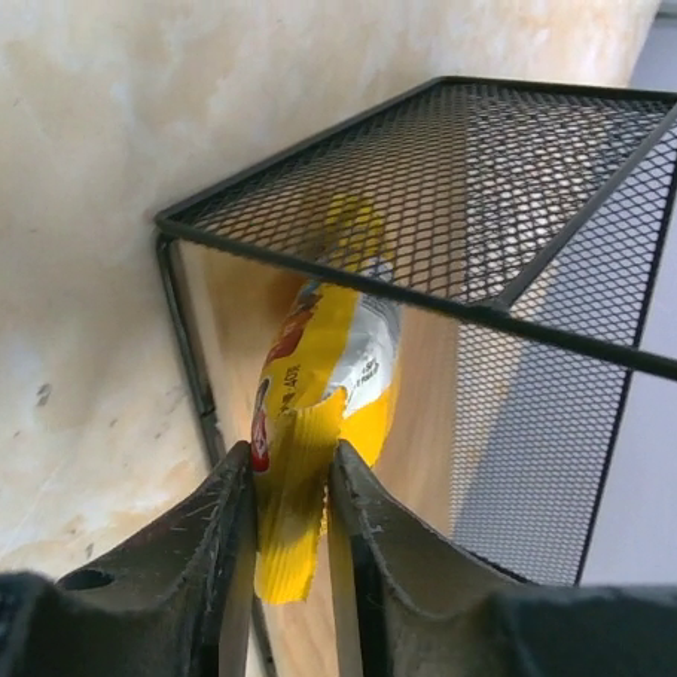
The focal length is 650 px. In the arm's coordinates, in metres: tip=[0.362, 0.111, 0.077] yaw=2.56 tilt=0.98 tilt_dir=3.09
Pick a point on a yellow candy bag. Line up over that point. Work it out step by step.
Yellow candy bag: at (329, 372)
Where the gripper would land: (127, 378)
Gap right in the picture ≈ 0.006 m
Gap up in the picture ≈ 0.020 m
Picture right, in the arm's axes = (cos(yaw), sin(yaw)) = (cos(2.56), sin(2.56)) = (-0.836, 0.549)
Picture up, in the arm's axes = (-sin(yaw), cos(yaw)) = (-0.549, -0.836)
Move = gap right × picture right + gap up × picture up = 0.006 × (-0.836, 0.549) + 0.020 × (-0.549, -0.836) = (-0.016, -0.013) m
New position = tip + move = (0.362, 0.111) + (-0.016, -0.013) = (0.346, 0.098) m
Distance to move = √((-0.016)² + (-0.013)²) = 0.021 m
Lined up before moving (within 0.02 m)? 0.021 ≥ 0.02, so no
